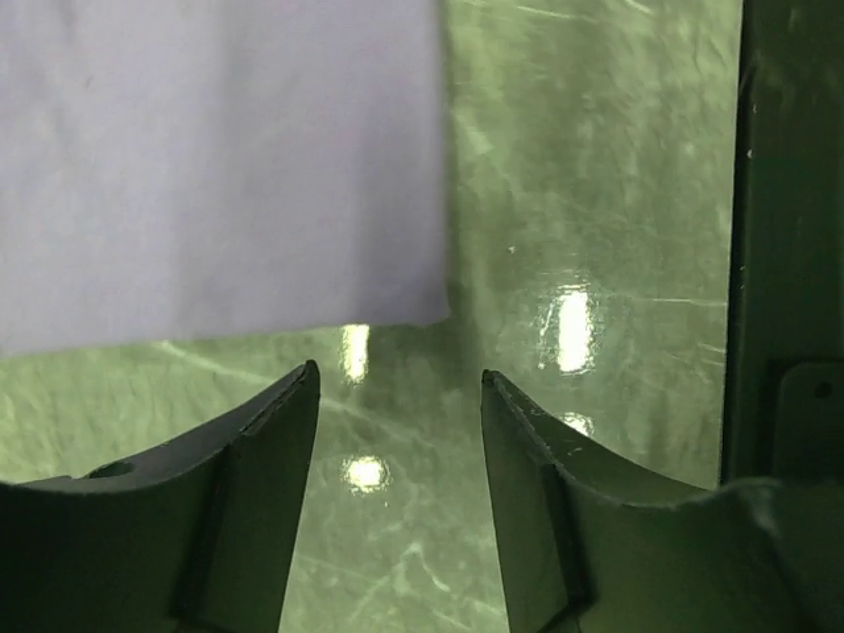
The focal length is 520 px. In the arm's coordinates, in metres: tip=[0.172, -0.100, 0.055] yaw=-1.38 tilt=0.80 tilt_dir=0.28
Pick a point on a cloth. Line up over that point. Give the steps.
Cloth: pixel (220, 168)
Spot straight below the gripper: (418, 354)
Offset right in the image ≈ -0.077 m
Offset up in the image ≈ 0.071 m
Image right, in the arm's axes = (cos(yaw), sin(yaw)) = (cos(-1.38), sin(-1.38)) = (0.190, -0.982)
Image up, in the arm's axes = (-sin(yaw), cos(yaw)) = (0.982, 0.190)
Move = offset right · image right + offset up · image up = -0.077 · (0.190, -0.982) + 0.071 · (0.982, 0.190) = (0.055, 0.089) m
Goal = tip + move = (0.172, -0.100) + (0.055, 0.089) = (0.227, -0.011) m
Distance to move = √(0.055² + 0.089²) = 0.105 m
Lined up to begin with (within 0.02 m)? 0.105 ≥ 0.02, so no
